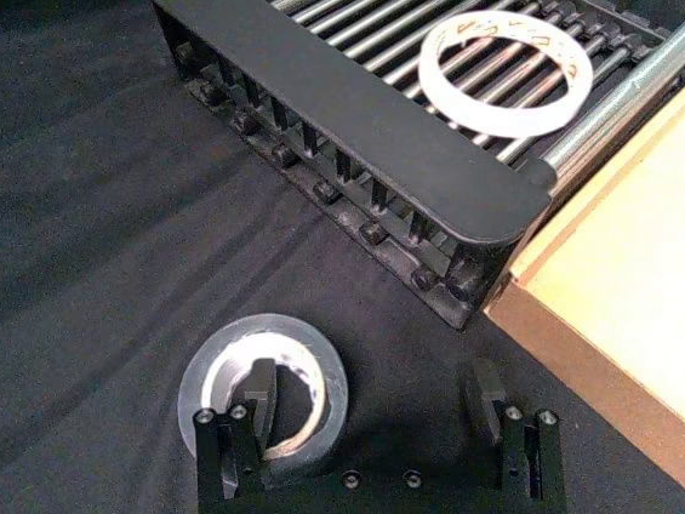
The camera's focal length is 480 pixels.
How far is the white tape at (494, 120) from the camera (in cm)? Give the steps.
Actual size ~ 9.2 cm
Opposite edges: (420, 61), (590, 87)
Size in the image = sqrt((590 - 420)**2 + (87 - 61)**2) = 172 px
Distance from the camera = focal length * actual size / size in the image = 480 * 9.2 / 172 = 25.7 cm
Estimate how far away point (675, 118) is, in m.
0.235
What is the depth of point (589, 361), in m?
0.169
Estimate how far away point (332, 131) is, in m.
0.149
